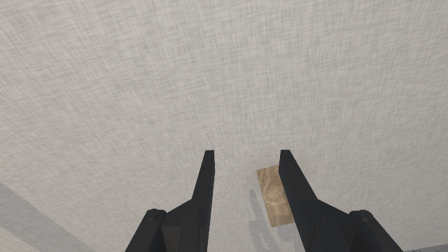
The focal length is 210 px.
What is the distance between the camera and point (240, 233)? 36.3 centimeters
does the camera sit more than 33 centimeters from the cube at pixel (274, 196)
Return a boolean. false
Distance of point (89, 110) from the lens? 19.3 centimeters
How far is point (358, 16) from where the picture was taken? 16.4 centimeters
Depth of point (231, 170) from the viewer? 26.1 centimeters
